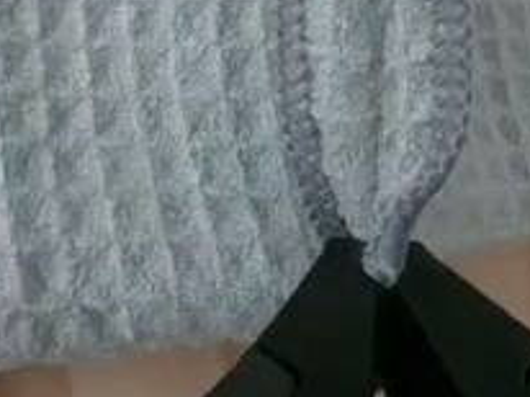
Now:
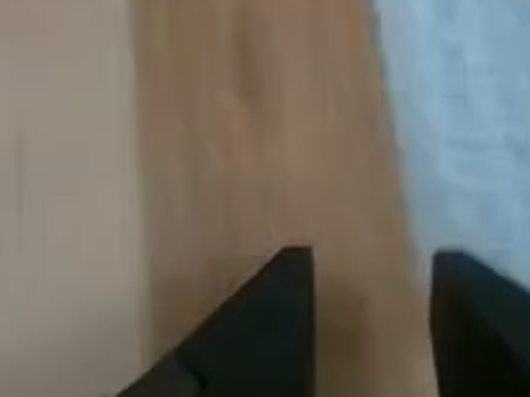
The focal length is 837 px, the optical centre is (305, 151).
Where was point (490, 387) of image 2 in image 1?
on the gripper
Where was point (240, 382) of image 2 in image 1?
on the gripper
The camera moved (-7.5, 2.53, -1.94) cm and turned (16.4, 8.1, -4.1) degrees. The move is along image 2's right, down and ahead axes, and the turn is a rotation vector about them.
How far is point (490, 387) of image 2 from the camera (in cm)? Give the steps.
In image 1: it moves with the camera, so can't triangulate
Depth ≈ 8.1 cm
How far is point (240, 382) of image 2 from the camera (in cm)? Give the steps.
In image 1: it moves with the camera, so can't triangulate
Depth ≈ 6.8 cm
